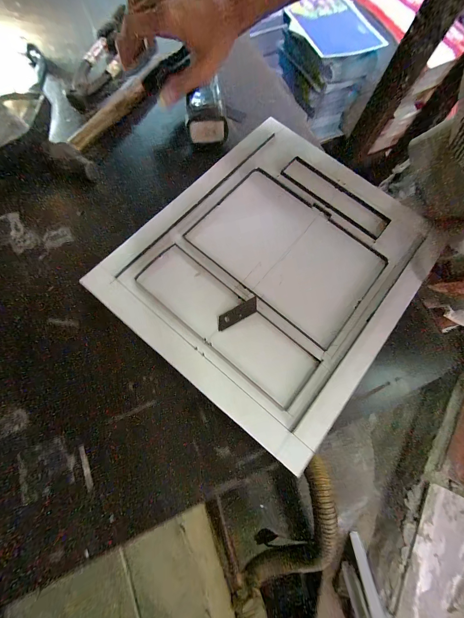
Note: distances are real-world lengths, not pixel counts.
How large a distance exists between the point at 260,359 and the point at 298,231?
175mm

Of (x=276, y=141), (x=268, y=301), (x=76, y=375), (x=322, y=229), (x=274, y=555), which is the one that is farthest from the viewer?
(x=274, y=555)

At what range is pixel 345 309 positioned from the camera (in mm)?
266

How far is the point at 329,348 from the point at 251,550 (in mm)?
638

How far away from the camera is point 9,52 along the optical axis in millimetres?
379

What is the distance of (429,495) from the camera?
0.805m

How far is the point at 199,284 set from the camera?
0.271m

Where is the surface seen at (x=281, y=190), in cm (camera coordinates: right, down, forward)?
(6.8, -16.5, 31.3)

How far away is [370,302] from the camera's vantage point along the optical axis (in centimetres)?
27.2

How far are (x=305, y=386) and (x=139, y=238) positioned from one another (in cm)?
26.1

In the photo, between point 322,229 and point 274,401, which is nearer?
point 274,401

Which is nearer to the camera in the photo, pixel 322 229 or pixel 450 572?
pixel 322 229

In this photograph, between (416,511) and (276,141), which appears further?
(416,511)

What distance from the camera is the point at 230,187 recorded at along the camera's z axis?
30.7 cm

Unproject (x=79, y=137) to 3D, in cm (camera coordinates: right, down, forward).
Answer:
(-21.5, -24.2, 32.9)

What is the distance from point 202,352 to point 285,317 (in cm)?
10.4

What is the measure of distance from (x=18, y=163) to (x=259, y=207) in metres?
0.326

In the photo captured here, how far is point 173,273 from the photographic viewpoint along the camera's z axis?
0.892 ft

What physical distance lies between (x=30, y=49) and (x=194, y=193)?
376mm

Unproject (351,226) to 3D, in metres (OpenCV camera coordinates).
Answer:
(0.161, -0.111, 0.300)

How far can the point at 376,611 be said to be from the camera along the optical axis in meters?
0.711

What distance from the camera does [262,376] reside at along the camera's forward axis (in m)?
0.242

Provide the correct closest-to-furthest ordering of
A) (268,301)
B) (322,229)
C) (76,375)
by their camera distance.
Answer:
(268,301), (322,229), (76,375)
